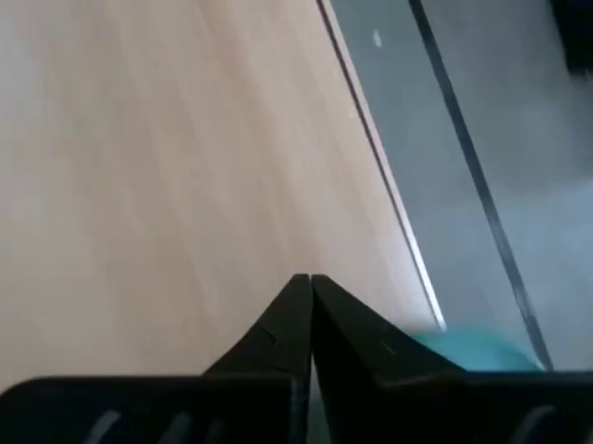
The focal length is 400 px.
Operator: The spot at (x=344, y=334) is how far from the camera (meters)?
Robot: 0.073 m from the camera.
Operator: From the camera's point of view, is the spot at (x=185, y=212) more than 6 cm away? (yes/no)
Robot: yes
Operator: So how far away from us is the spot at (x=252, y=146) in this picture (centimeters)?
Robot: 17.2 cm or so.
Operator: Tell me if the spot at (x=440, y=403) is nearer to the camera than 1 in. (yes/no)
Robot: no
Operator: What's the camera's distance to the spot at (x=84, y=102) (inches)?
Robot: Around 5.6 in.
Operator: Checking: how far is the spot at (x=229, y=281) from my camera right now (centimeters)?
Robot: The spot at (x=229, y=281) sits about 15.8 cm away.
